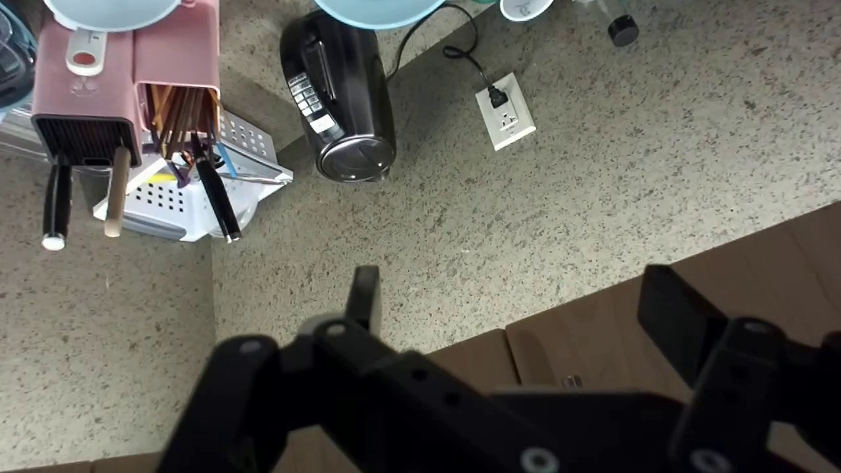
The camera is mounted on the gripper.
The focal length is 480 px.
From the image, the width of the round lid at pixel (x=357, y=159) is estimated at 11.1 cm.
